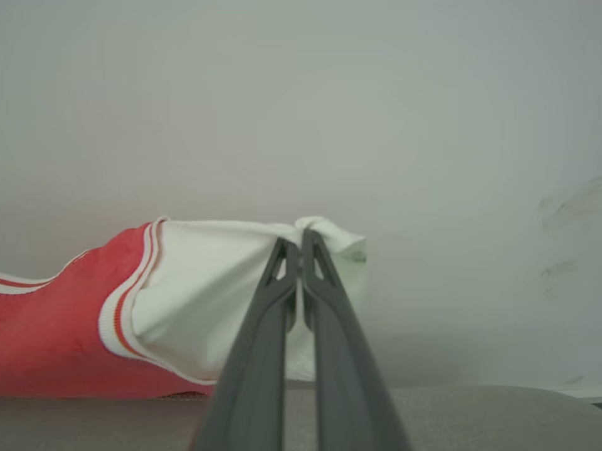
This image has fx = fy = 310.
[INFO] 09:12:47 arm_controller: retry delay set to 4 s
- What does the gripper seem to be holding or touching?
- The white part of the cloth
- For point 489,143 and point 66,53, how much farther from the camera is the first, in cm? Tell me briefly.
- Close to 5.1 centimeters.
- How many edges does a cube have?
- 12
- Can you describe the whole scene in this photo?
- A piece of red and white fabric with striped trim lies on a grey surface in front of a plain, pale grey-green wall. A dark gripper reaches in from the bottom of the picture, with its tips at the fabric. There are some faint scuff marks on the wall at the right.
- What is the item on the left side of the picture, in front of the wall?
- A red and white piece of fabric
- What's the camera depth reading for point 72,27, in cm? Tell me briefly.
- About 23.9 centimeters.
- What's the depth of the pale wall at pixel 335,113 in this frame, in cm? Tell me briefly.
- Maybe 28.2 centimeters.
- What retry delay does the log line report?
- 4 s
